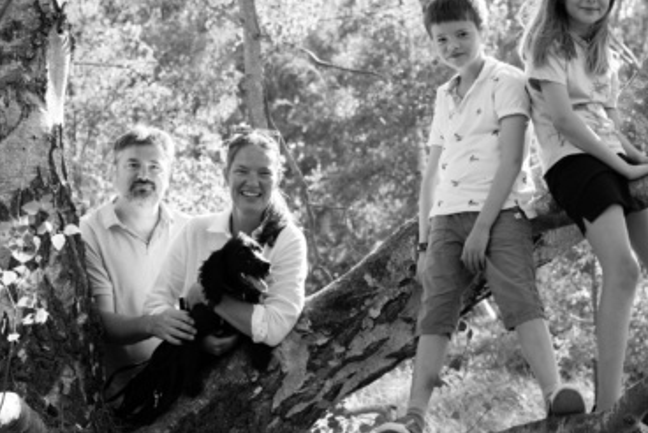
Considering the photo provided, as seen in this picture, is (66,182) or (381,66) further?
(381,66)

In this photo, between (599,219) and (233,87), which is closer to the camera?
(599,219)

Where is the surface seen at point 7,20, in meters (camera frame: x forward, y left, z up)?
(4.66, 1.15, 0.71)

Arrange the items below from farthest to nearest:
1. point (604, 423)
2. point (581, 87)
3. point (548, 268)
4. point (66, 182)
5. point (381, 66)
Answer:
1. point (381, 66)
2. point (548, 268)
3. point (66, 182)
4. point (581, 87)
5. point (604, 423)

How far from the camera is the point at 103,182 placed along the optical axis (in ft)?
45.1

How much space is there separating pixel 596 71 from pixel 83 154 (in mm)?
10748

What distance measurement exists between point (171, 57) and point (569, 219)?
19.1 meters

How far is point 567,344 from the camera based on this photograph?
1352cm

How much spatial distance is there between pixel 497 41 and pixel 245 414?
13454 mm

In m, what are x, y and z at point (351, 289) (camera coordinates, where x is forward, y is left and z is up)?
(4.40, -0.09, -0.25)

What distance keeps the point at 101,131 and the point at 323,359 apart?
11214 millimetres

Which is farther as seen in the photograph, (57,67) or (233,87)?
(233,87)

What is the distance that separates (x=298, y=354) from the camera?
4.36 m

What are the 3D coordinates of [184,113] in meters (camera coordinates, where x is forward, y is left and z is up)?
(16.92, 1.85, 1.37)

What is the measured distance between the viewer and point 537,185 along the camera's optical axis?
476 cm

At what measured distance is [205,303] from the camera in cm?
429

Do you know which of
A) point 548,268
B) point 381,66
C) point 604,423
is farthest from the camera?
point 381,66

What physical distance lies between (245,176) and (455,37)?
0.87m

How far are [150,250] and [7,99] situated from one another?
781 mm

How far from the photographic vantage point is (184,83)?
2042 centimetres

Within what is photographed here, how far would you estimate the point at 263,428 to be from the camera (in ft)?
14.3

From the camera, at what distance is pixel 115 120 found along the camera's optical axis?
50.3 ft

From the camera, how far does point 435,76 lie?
644 inches
